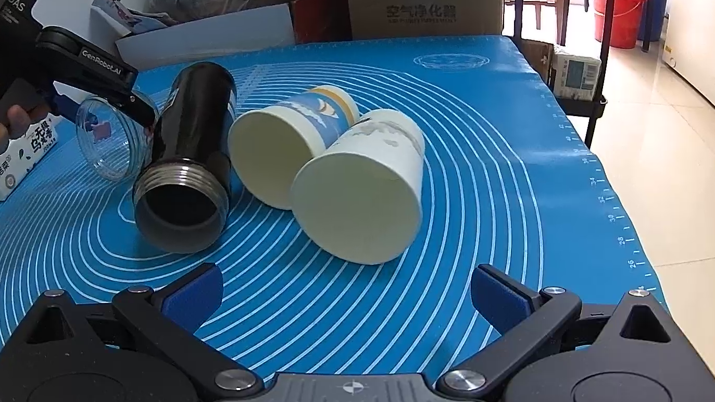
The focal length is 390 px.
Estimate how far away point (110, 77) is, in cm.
23.5
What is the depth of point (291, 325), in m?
0.187
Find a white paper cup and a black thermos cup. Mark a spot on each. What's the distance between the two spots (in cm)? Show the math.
White paper cup: at (355, 198), depth ≈ 17.4 cm
Black thermos cup: at (182, 190), depth ≈ 21.4 cm
Offset across the image ≈ 10.2 cm
Depth offset = 21.4 - 17.4 = 4.0 cm
Total distance = sqrt(offset across the image^2 + depth offset^2) = sqrt(10.2^2 + 4.0^2) = 11.0 cm
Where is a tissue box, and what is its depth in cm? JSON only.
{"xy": [23, 160], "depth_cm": 35.3}
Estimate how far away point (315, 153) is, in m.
0.222
